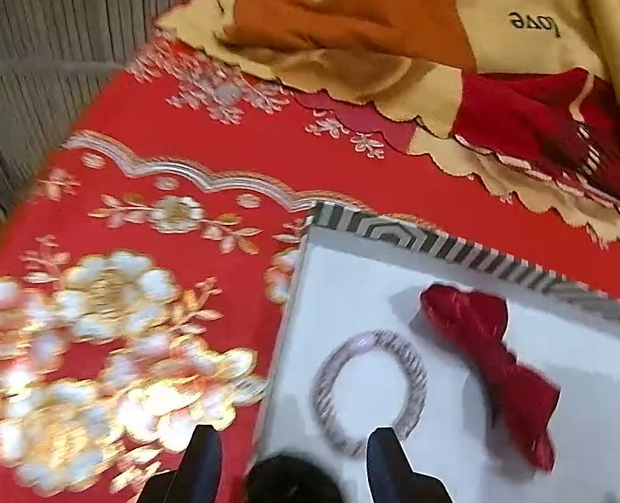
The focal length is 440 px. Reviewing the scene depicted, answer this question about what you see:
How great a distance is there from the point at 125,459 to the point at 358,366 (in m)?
0.12

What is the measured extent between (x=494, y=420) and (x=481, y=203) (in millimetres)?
156

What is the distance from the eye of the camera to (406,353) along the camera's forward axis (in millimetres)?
218

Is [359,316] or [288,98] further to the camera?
[288,98]

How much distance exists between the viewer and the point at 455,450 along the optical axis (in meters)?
0.19

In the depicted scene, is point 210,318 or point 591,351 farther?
point 591,351

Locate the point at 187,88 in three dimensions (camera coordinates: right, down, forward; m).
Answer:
(-0.091, -0.129, 0.313)

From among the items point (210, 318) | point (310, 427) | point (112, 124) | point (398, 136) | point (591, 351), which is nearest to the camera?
point (310, 427)

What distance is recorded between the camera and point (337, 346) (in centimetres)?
21.3

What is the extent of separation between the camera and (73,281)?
20.9cm

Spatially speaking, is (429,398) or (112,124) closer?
(429,398)

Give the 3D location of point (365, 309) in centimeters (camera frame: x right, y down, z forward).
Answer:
(2.9, 3.0, 22.8)

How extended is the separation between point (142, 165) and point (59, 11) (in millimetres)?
580

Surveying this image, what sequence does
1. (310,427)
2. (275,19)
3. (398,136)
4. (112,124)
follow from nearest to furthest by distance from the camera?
(310,427)
(112,124)
(398,136)
(275,19)

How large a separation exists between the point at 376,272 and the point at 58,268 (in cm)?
17.5

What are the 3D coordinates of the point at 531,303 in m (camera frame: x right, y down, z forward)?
(0.137, 0.027, 0.245)

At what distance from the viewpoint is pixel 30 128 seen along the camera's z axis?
81.9 cm

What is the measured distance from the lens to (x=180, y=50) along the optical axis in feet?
1.11

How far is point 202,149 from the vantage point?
0.28 m

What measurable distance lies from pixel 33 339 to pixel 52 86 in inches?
29.50

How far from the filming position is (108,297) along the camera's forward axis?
210mm

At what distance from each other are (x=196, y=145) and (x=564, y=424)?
0.29 metres

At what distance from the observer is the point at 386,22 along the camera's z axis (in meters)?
0.34
